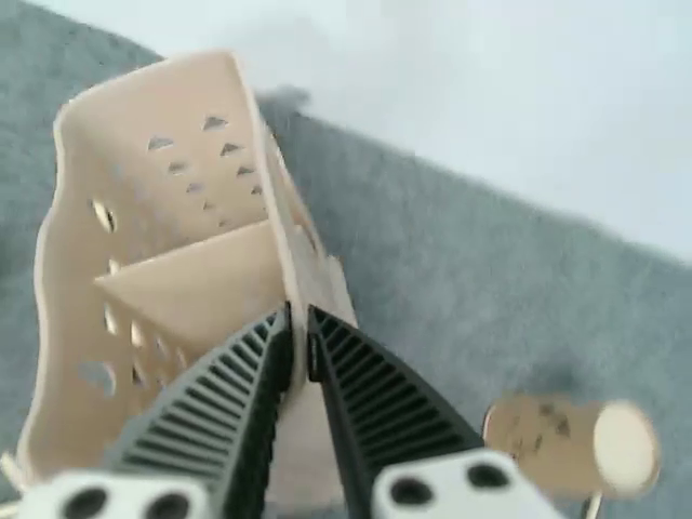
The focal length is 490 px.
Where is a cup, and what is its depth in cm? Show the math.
Pixel: (573, 438)
Opposite edges: (566, 498), (575, 402)
Span in the image = √((575 − 566)² + (498 − 402)²) = 96 px
Physical span ≈ 5.7 cm
Depth = focal length × physical span ÷ span in the image = 490 × 5.7 ÷ 96 = 29.1 cm
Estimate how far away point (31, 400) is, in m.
0.257
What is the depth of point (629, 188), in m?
0.400
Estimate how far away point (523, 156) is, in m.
0.384
